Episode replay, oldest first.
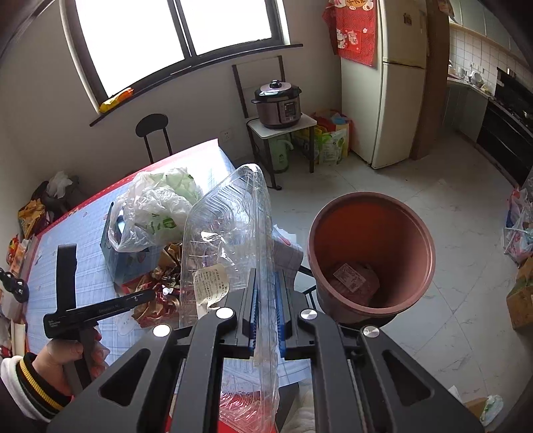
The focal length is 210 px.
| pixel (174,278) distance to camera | 0.27 metres. |
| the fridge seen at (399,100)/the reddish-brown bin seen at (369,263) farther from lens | The fridge. |
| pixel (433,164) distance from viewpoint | 1.38 metres. |
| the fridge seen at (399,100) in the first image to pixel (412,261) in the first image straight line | 1.23 metres. |
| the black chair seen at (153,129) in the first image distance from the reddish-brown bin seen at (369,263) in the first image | 1.28 metres. |
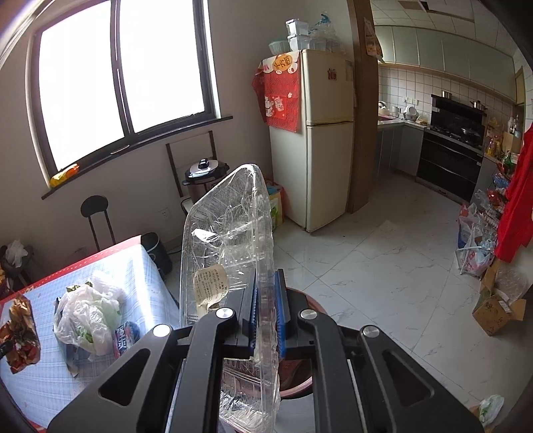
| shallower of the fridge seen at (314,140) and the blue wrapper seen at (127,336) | The blue wrapper. |
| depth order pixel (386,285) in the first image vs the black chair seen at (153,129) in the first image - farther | The black chair seen at (153,129) in the first image. |
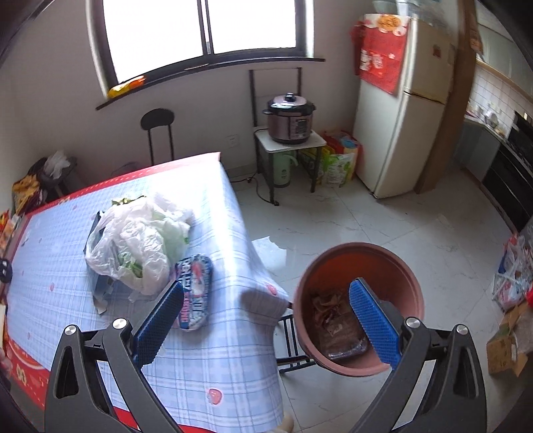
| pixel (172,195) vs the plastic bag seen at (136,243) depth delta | 0.21 metres. |
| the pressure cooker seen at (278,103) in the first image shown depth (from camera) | 1.02 metres. |
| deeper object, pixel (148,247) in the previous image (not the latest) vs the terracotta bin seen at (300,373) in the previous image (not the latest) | Pixel (148,247) in the previous image (not the latest). |
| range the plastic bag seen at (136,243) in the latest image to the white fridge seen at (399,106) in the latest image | 1.37 metres. |
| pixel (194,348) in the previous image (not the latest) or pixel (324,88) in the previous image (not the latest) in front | Pixel (194,348) in the previous image (not the latest). |
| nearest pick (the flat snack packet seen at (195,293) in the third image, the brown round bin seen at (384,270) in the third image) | The flat snack packet. |
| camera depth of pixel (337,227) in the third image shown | 1.29 metres. |
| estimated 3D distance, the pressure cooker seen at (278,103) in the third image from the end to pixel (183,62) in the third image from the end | 0.76 metres. |
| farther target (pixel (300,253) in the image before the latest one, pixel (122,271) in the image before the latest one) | Pixel (300,253) in the image before the latest one. |
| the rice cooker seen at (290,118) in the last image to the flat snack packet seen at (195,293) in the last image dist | 1.02 metres. |
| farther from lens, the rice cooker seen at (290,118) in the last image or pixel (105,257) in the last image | The rice cooker seen at (290,118) in the last image. |
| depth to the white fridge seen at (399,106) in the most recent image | 0.88 metres. |
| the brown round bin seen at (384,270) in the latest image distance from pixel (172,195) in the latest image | 0.52 metres. |
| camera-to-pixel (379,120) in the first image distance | 1.10 metres. |
